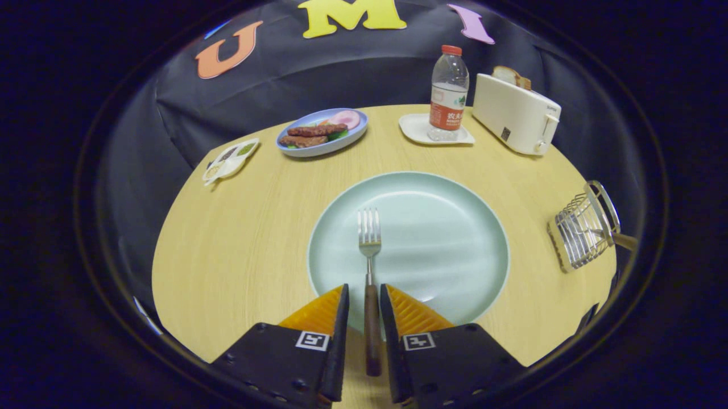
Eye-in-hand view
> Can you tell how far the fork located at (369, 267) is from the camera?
about 6.9 inches
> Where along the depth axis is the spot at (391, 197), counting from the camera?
about 9.3 inches
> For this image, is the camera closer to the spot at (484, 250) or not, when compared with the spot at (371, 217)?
yes
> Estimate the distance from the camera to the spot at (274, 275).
about 7.4 inches
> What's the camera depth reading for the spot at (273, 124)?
about 22.5 inches
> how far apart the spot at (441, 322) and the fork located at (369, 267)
about 4.0 inches
